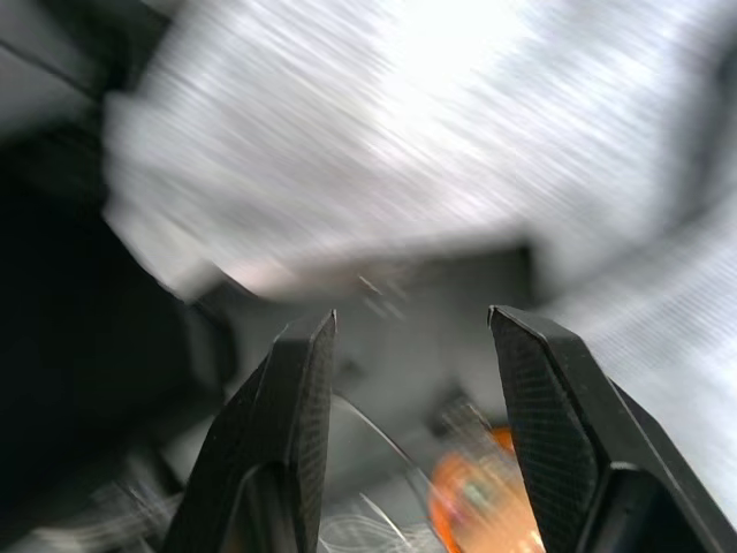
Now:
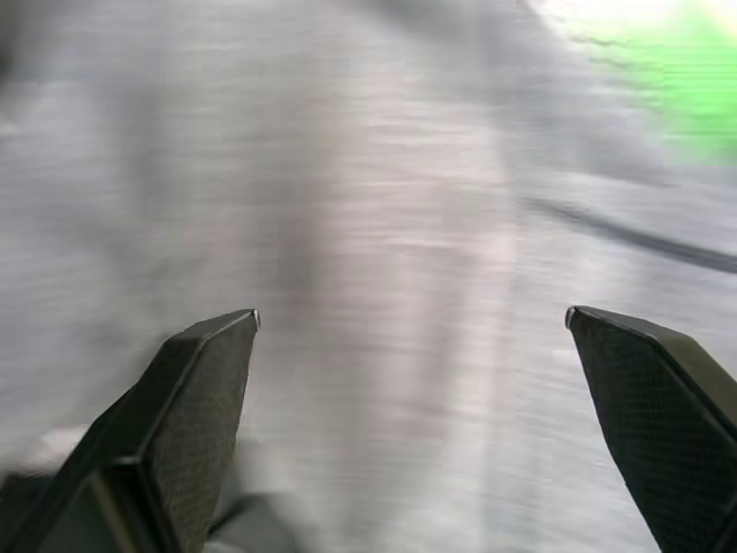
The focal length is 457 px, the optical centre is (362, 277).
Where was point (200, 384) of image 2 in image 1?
on the gripper
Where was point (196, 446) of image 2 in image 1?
on the gripper
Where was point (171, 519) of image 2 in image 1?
on the gripper
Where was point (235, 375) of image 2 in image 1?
on the gripper
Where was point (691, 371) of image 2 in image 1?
on the gripper
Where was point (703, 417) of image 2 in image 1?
on the gripper
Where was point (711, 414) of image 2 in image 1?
on the gripper
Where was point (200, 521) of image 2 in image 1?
on the gripper
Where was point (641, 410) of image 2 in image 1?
on the gripper
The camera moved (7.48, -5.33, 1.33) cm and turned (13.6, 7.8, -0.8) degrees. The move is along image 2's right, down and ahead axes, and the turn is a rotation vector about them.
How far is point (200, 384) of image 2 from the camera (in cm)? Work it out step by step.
In image 1: it moves with the camera, so can't triangulate
Depth by eye ~ 7.1 cm
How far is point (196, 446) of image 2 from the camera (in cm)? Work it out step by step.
In image 1: it moves with the camera, so can't triangulate
Depth by eye ~ 6.9 cm
